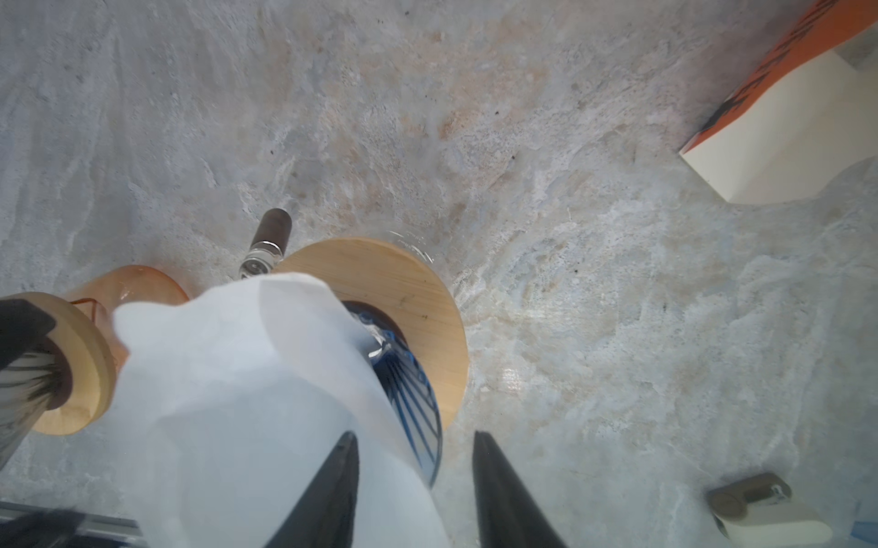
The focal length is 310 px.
fingertip aim correction toward the round wooden collar at (408, 288)	Left 0.2 cm and up 1.3 cm.
fingertip approach offset of the round wooden collar at (408, 288)	7.2 cm.
